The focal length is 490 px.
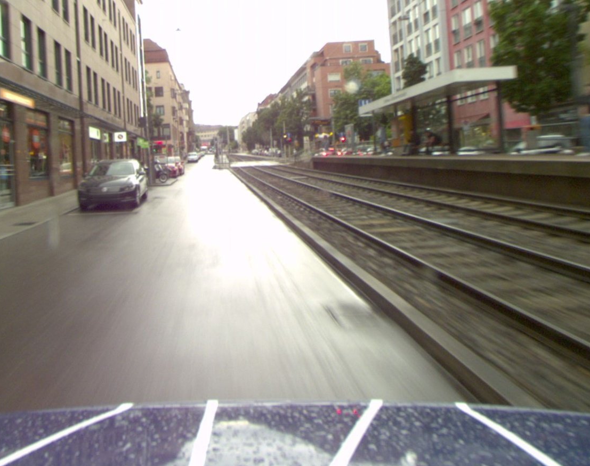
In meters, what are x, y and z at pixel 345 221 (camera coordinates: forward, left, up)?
(11.46, -1.02, 0.32)

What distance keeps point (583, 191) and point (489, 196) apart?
294cm

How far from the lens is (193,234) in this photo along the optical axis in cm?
1001

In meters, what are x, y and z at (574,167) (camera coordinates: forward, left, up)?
(11.43, -5.81, 1.49)

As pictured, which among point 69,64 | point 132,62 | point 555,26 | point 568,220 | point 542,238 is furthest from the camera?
point 132,62

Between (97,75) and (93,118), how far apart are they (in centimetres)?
667

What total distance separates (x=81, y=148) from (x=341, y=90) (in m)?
59.0

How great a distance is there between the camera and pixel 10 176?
14437 mm

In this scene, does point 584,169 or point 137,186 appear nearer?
point 584,169

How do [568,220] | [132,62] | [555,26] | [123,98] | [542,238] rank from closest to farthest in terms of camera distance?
[542,238], [568,220], [555,26], [123,98], [132,62]

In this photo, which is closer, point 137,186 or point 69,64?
point 137,186

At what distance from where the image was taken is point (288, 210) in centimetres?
1248

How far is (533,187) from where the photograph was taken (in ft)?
46.1

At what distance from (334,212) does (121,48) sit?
27846mm

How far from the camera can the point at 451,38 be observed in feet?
135

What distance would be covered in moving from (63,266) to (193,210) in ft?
22.6

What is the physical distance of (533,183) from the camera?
1399cm

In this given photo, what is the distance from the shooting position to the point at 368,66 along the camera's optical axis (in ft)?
238

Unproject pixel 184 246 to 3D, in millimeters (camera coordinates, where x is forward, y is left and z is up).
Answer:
(8745, 2061, -240)

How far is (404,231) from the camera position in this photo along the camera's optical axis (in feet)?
32.2

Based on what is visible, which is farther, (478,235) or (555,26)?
(555,26)

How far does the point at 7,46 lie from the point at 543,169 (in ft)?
52.3

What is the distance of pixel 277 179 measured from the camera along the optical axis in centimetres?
2694
